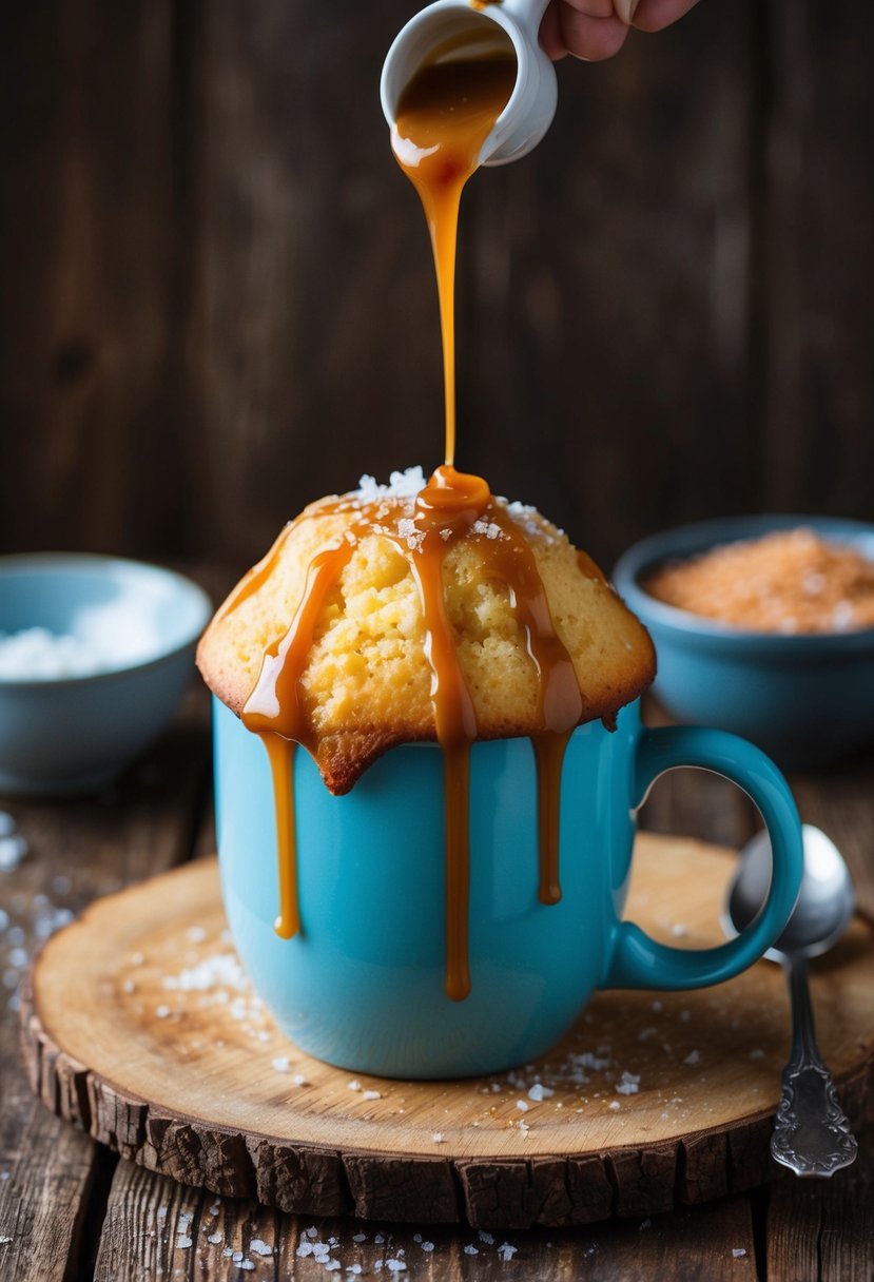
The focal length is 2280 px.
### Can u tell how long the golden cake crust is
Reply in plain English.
It's 90 mm long.

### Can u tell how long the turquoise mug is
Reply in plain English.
It's 117 mm long.

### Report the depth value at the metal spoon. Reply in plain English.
Looks like 518 mm.

